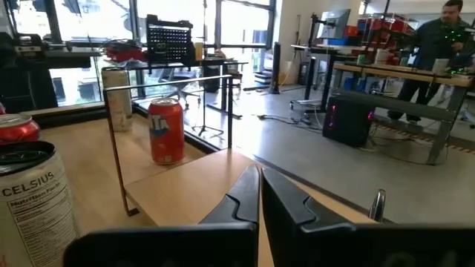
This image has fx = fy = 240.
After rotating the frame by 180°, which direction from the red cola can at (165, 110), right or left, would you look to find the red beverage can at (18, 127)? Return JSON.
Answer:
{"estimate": "right"}
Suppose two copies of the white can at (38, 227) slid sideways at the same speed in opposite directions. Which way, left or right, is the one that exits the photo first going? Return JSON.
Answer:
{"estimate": "left"}
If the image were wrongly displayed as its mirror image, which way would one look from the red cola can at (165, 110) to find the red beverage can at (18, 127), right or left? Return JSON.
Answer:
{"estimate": "right"}
